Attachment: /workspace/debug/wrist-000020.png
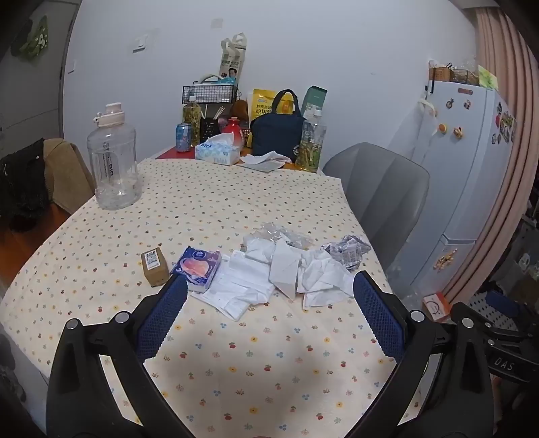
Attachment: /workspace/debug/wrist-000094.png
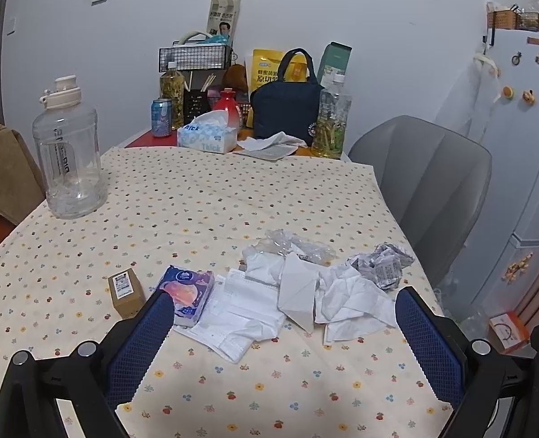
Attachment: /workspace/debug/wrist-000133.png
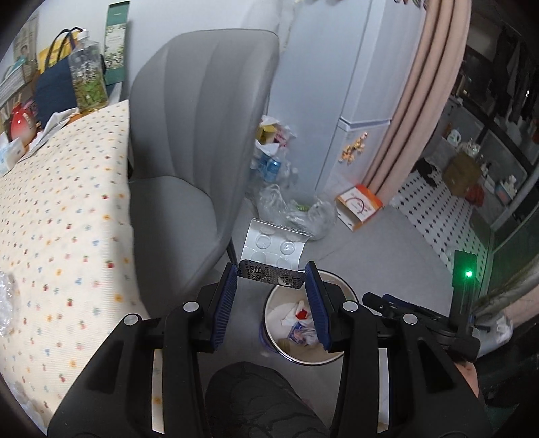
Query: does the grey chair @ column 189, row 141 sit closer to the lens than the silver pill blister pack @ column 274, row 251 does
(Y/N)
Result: N
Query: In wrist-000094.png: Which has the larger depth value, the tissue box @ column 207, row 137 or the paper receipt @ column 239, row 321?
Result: tissue box
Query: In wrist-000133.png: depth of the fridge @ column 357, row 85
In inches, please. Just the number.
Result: 23.3
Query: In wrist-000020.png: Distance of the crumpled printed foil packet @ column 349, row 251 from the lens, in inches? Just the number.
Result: 11.6
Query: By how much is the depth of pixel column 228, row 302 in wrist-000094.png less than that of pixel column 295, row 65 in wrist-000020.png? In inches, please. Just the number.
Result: 23.2
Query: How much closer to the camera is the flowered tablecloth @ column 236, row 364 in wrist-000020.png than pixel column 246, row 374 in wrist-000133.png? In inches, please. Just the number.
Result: 4.5
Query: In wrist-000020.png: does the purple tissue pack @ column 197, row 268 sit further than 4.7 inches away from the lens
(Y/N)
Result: Y
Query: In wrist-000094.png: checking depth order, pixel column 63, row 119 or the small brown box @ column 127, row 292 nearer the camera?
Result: small brown box @ column 127, row 292
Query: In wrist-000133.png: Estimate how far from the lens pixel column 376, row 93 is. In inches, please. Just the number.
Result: 26.0
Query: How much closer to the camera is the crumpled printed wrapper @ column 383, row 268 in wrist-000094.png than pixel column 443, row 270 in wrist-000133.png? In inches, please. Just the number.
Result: 28.6
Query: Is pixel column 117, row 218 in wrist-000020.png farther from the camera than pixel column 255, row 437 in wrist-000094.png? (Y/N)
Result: Y
